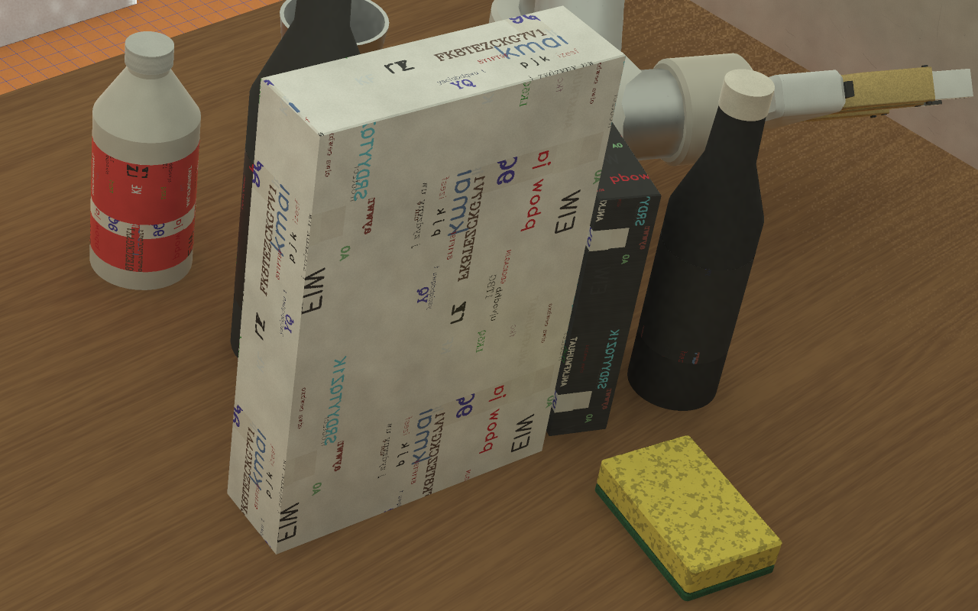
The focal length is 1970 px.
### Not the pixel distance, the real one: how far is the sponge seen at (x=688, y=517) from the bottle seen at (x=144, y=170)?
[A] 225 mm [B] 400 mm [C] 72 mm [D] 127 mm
B

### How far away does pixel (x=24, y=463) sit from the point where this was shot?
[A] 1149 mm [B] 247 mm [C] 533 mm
A

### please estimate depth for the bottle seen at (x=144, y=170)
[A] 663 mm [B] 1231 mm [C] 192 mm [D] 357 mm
B

